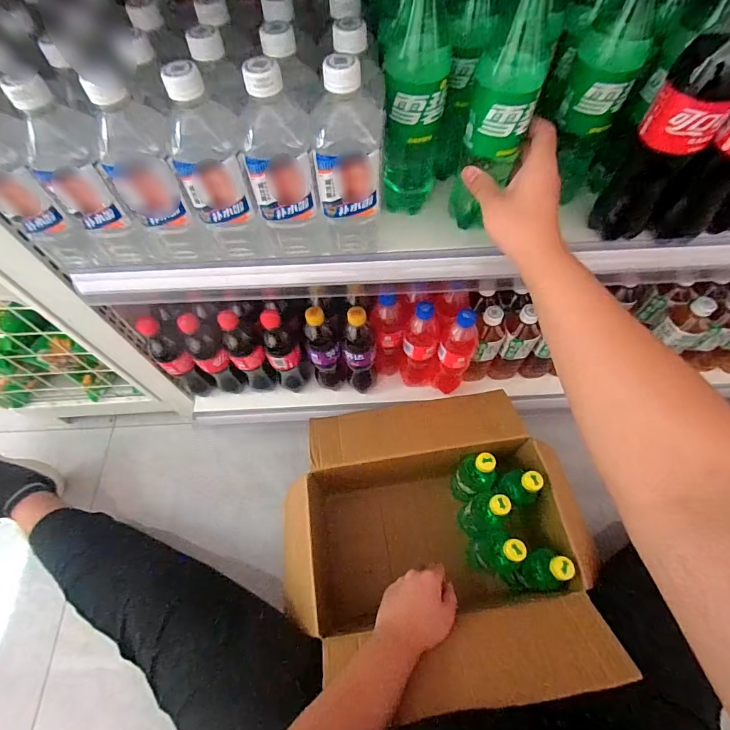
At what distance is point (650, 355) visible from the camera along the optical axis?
1.080 ft

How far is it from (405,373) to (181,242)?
47.6 centimetres

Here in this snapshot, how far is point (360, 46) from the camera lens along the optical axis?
35.2 centimetres

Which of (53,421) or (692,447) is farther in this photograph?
(53,421)

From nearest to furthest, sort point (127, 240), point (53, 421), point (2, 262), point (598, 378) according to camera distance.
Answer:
1. point (598, 378)
2. point (127, 240)
3. point (2, 262)
4. point (53, 421)

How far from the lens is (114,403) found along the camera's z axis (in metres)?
0.87

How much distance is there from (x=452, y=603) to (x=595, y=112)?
609mm

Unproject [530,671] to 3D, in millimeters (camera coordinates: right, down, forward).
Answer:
(202, 374, 486)

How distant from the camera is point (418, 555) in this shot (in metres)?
0.81

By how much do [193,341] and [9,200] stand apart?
310 mm

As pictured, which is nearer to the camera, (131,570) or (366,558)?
(131,570)

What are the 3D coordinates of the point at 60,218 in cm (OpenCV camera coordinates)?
(-31.7, -15.3, 41.3)

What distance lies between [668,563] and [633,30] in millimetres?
435

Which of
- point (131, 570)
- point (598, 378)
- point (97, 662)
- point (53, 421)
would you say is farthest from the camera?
point (53, 421)

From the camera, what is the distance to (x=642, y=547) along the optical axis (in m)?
0.30

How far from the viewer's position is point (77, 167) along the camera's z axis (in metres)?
0.37

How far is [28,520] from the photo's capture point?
752 millimetres

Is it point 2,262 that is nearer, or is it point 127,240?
point 127,240

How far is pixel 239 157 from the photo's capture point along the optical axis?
36.4 centimetres

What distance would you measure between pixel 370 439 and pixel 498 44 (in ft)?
1.87

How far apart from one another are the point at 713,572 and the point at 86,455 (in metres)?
1.11

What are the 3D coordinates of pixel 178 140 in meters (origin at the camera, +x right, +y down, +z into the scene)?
(-0.167, -0.201, 0.356)

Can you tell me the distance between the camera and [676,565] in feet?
0.88
